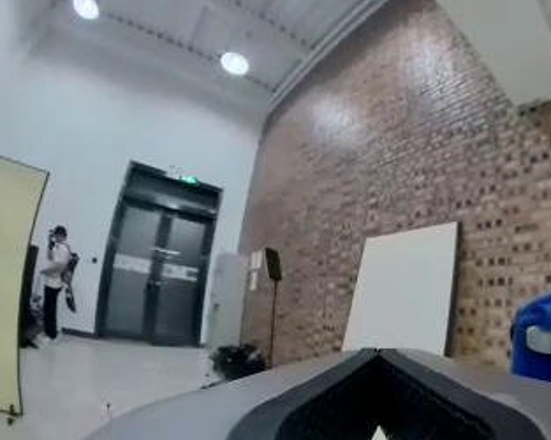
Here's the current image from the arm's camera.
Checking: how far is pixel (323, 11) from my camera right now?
14 feet.
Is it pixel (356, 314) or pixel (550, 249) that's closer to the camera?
Pixel (550, 249).
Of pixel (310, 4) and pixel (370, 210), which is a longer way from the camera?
Pixel (310, 4).
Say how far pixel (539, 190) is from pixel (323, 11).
16 feet.
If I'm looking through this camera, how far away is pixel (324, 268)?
9 feet.
